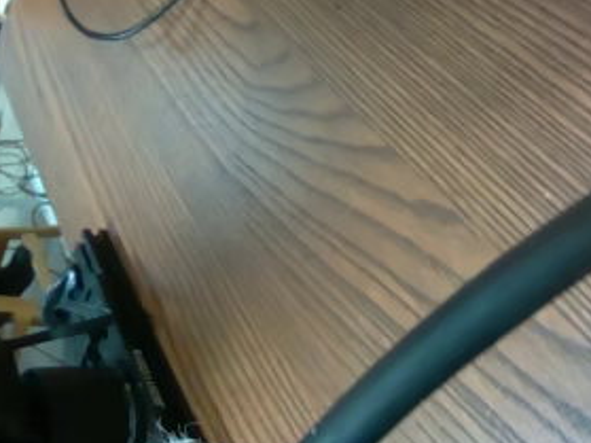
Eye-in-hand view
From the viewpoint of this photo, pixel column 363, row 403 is 2.7 inches away.
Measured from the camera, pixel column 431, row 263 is 11.3 inches away.
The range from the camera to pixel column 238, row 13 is 16.1 inches.
